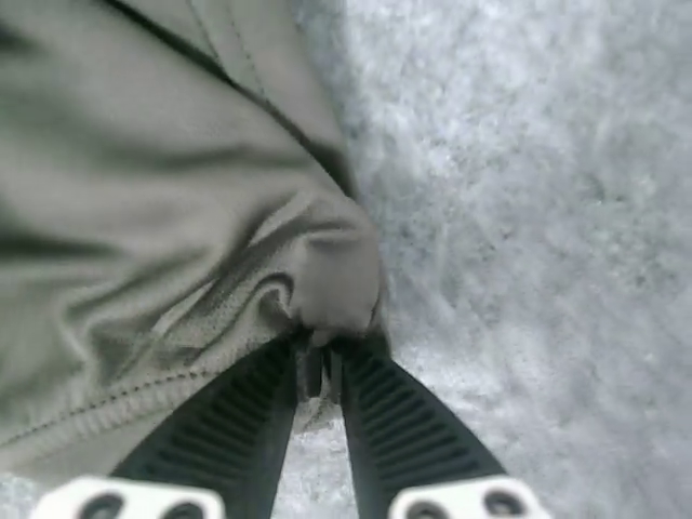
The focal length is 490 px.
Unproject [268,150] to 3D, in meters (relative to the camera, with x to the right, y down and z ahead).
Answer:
(-0.021, -0.026, 0.114)

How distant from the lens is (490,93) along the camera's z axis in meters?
0.12

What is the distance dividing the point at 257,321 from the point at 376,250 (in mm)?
37

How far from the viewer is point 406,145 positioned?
12.4 cm

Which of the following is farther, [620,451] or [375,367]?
[620,451]

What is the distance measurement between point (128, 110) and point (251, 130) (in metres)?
0.03

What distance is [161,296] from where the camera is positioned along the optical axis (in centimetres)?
12.4

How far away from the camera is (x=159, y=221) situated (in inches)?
4.61

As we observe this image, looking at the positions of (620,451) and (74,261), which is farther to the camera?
(620,451)

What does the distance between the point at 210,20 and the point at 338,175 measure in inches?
1.72

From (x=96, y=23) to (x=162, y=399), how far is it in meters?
0.09

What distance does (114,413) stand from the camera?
13.4 cm

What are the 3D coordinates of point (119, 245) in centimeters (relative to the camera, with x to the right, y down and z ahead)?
(-5.8, -0.3, 11.9)

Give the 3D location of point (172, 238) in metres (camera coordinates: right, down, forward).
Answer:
(-0.045, -0.005, 0.119)

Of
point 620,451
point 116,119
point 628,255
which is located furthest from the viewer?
point 620,451

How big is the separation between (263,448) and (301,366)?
3.2 cm

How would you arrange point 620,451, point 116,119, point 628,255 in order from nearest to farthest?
point 116,119 < point 628,255 < point 620,451

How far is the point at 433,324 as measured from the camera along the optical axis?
0.14 metres

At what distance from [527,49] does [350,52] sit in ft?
0.14

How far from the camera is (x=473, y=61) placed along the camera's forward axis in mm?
117

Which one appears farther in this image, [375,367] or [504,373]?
[504,373]

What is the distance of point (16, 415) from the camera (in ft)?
0.43

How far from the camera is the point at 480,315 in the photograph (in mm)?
140
